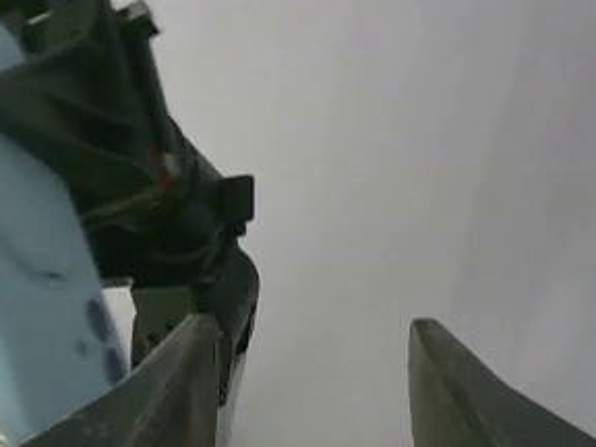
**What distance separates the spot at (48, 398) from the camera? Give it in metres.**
Around 0.233 metres.

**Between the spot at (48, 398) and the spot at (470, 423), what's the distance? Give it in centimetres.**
About 17.1 centimetres.

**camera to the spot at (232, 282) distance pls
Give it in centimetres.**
Depth: 45.2 centimetres.

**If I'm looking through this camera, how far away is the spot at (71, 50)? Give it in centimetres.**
It's roughly 31.0 centimetres from the lens.

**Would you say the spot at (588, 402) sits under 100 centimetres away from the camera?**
Yes

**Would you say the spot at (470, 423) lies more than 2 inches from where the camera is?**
Yes

